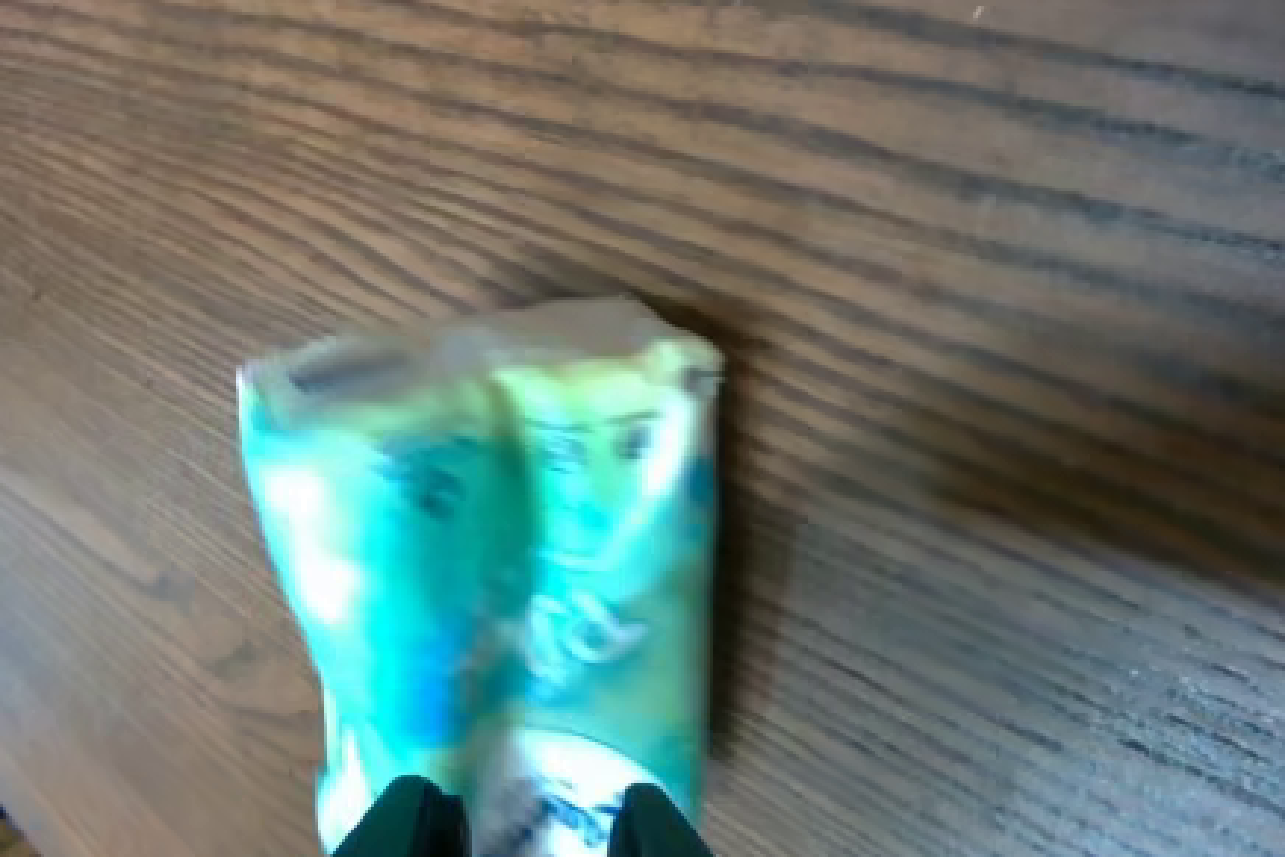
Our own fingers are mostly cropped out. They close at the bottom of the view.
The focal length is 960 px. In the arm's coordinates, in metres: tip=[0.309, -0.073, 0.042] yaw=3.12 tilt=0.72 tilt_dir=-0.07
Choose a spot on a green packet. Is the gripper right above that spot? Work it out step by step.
Green packet: at (481, 449)
Where the gripper would land: (759, 631)
Offset right in the image ≈ -0.022 m
Offset up in the image ≈ 0.031 m
Image right, in the arm's axes = (cos(yaw), sin(yaw)) = (cos(3.12), sin(3.12)) = (-1.000, 0.022)
Image up, in the arm's axes = (-sin(yaw), cos(yaw)) = (-0.022, -1.000)
Move = offset right * image right + offset up * image up = -0.022 * (-1.000, 0.022) + 0.031 * (-0.022, -1.000) = (0.021, -0.031) m
New position = tip + move = (0.309, -0.073) + (0.021, -0.031) = (0.330, -0.104) m
Length of the move = sqrt(0.021^2 + (-0.031)^2) = 0.037 m
Lined up (within 0.02 m)? 0.037 >= 0.02, so no
